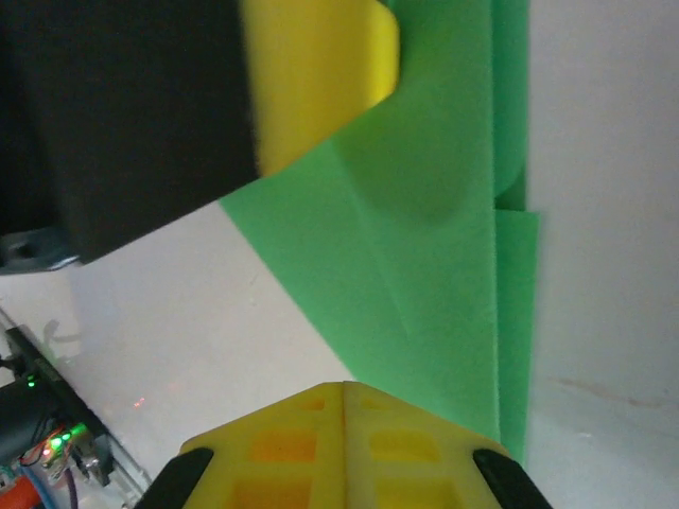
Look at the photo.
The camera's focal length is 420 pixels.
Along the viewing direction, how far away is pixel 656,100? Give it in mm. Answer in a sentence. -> The depth is 63 millimetres.
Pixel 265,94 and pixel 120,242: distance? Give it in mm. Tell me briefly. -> Estimated: 32 millimetres.
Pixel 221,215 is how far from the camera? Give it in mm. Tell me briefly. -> 143 millimetres, roughly.
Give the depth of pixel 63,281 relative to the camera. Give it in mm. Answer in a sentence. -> It's roughly 283 millimetres from the lens.
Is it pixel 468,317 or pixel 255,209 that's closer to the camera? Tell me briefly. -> Should be pixel 468,317.
